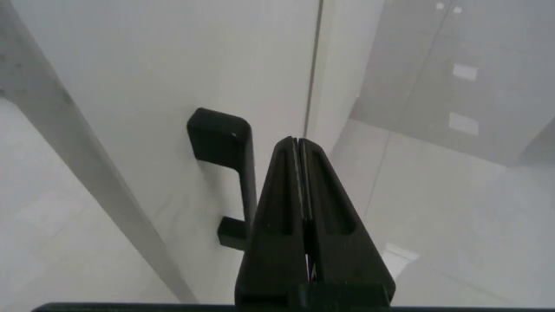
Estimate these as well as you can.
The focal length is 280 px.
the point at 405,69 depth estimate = 1013 mm
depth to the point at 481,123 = 1011 mm
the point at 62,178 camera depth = 993 mm
